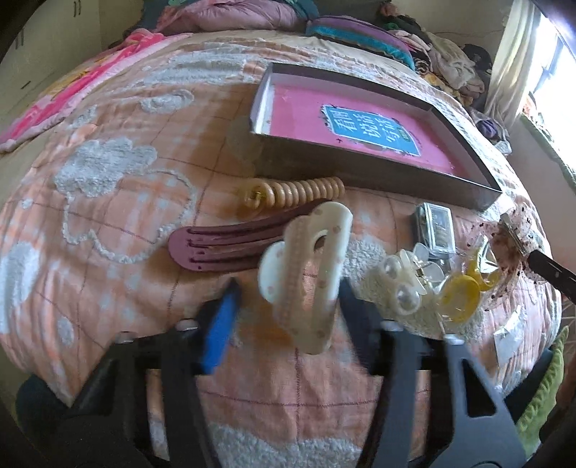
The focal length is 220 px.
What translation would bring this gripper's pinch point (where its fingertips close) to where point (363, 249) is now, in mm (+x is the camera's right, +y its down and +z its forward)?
(53, -21, 18)

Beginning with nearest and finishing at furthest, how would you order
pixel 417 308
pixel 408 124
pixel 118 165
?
pixel 417 308 → pixel 118 165 → pixel 408 124

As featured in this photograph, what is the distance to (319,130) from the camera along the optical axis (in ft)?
0.723

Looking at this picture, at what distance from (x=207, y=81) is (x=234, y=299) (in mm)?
335

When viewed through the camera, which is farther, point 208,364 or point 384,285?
point 384,285

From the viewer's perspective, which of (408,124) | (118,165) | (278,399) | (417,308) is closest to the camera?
(278,399)

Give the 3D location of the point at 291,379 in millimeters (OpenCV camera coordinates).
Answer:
(2, 82, 101)

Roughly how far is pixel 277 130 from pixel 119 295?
0.203 m

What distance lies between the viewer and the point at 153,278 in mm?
116

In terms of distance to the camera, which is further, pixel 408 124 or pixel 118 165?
pixel 408 124

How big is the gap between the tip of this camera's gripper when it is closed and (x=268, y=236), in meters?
0.034

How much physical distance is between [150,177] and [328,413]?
21.0 centimetres

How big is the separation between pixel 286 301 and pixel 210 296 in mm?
47

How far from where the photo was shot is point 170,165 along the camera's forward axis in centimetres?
16.5

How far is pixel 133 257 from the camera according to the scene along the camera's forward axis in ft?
0.389

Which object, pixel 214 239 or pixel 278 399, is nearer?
pixel 278 399

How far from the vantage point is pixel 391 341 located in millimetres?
66

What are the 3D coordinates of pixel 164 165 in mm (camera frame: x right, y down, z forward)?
(-105, -55, 164)

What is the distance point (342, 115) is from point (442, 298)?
23.8 centimetres

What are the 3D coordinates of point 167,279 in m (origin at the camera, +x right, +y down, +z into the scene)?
(-0.072, 0.030, 0.117)

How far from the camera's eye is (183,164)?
168mm

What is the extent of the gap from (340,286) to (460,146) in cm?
32.1

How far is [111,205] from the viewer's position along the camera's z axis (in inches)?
5.24

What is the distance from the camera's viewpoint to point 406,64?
82.1cm

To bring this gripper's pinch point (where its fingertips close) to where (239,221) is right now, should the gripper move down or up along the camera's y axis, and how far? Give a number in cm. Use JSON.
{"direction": "up", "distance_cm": 4.0}

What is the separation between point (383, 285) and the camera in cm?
13.7

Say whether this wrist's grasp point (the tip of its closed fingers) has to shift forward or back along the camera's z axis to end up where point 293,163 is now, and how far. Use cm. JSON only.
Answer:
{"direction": "forward", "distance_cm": 2.9}
